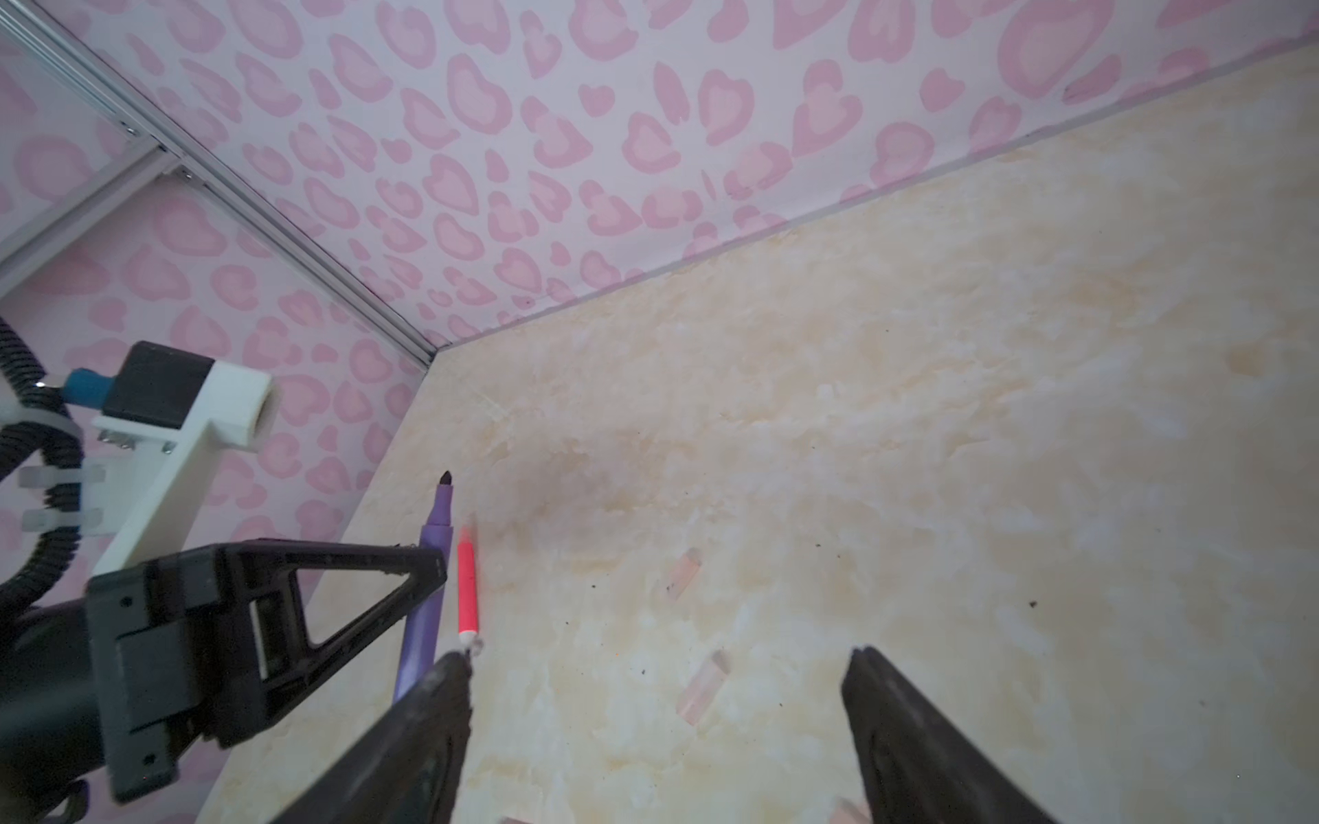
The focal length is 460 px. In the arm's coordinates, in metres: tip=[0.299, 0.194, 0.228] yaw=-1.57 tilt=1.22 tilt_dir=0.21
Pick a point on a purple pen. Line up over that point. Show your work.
Purple pen: at (437, 533)
Spot straight below the gripper: (863, 766)
Offset right in the picture ≈ -0.144 m
Offset up in the picture ≈ 0.082 m
Picture right, in the arm's axes = (cos(yaw), sin(yaw)) = (cos(-1.57), sin(-1.57)) = (0.001, -1.000)
Picture up, in the arm's axes = (-sin(yaw), cos(yaw)) = (1.000, 0.001)
Move = offset right × picture right + offset up × picture up = -0.144 × (0.001, -1.000) + 0.082 × (1.000, 0.001) = (0.082, 0.144) m
Target = tip + move = (0.299, 0.194) + (0.082, 0.144) = (0.381, 0.338) m
Length of the move = √(0.082² + 0.144²) = 0.166 m
Lined up before moving (within 0.02 m)? 0.166 ≥ 0.02, so no
